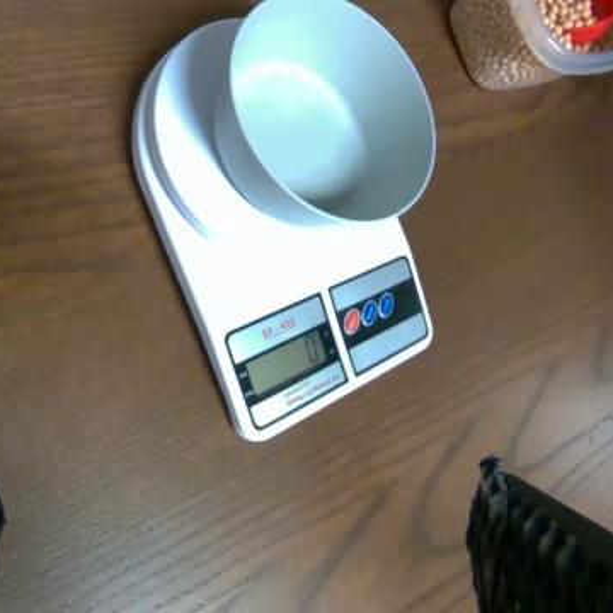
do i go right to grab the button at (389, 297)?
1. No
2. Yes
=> 2.
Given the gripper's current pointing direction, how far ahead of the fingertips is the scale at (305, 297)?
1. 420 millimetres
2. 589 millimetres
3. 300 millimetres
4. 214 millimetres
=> 4.
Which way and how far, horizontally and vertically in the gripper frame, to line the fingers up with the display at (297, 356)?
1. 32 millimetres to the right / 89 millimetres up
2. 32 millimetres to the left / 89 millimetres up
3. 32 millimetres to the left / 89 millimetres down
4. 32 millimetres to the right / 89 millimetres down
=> 4.
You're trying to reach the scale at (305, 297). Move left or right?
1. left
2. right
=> 2.
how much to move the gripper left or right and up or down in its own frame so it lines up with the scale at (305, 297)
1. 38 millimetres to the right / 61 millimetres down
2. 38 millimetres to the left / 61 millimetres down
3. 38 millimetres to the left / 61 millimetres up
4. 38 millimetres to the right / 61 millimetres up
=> 1.
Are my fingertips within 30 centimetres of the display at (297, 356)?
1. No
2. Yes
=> 2.
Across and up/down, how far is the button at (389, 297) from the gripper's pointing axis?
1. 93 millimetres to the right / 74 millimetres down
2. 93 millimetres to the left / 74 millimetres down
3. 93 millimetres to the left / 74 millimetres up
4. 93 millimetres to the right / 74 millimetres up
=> 1.
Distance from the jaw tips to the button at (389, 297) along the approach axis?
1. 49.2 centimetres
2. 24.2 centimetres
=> 2.
